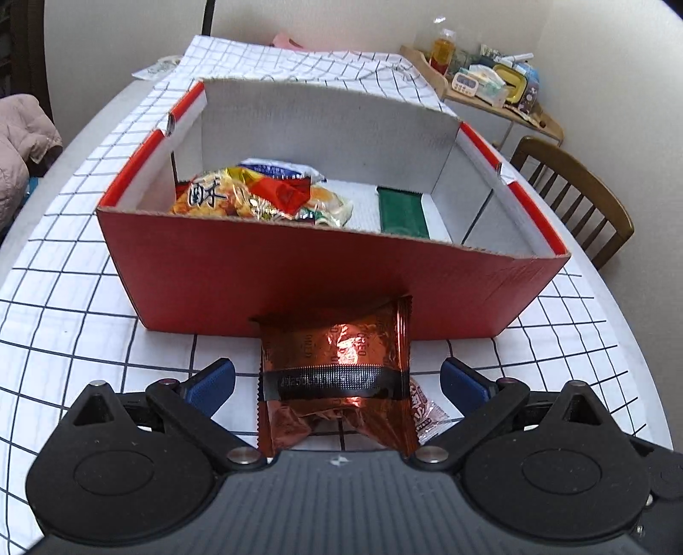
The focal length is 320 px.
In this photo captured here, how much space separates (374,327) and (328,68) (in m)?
0.774

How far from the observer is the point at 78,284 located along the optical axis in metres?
0.195

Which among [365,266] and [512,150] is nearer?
[365,266]

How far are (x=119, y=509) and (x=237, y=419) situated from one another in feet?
0.471

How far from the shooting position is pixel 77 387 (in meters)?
0.149

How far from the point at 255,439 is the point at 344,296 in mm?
98

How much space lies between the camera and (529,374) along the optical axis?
23.4cm

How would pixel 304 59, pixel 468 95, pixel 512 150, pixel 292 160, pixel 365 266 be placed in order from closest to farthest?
pixel 365 266
pixel 292 160
pixel 304 59
pixel 468 95
pixel 512 150

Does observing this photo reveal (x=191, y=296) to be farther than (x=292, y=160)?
No

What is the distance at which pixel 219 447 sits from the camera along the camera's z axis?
6.1 centimetres

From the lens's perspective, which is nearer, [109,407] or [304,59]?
[109,407]

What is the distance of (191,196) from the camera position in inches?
6.22

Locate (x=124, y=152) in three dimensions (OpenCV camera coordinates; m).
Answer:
(-0.275, -0.169, 0.317)

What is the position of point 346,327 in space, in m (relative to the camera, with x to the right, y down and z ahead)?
(0.004, 0.021, 0.156)

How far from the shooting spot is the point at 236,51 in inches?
24.65

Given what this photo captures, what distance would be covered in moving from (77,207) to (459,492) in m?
0.373

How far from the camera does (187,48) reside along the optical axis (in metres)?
0.697

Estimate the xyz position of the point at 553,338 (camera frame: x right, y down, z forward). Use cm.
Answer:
(21.7, 5.5, 26.6)

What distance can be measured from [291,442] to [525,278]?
0.168 metres

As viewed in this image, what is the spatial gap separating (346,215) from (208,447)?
228mm

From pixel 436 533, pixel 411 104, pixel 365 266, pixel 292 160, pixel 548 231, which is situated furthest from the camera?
pixel 292 160

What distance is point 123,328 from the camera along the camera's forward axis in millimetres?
186

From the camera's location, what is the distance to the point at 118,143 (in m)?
0.329
